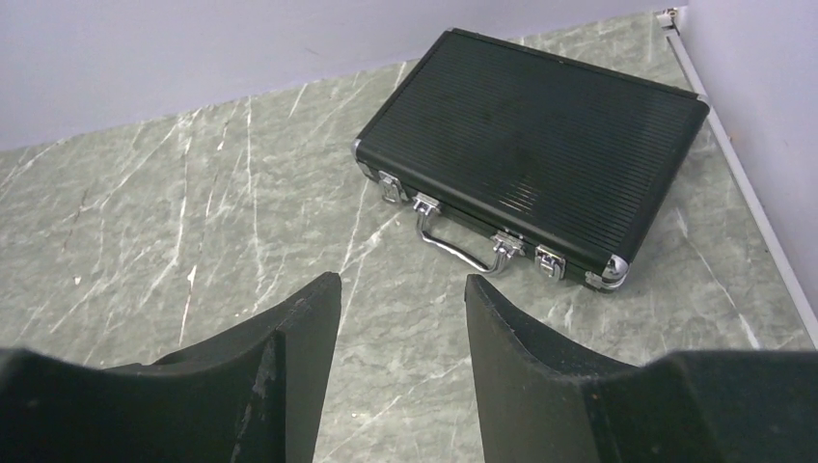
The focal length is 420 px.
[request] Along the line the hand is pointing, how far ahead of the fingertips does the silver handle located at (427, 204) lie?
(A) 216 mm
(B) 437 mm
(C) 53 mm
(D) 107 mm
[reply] A
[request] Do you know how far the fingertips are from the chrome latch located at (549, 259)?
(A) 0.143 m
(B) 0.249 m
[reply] B
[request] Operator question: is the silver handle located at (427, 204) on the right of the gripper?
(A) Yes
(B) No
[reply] A
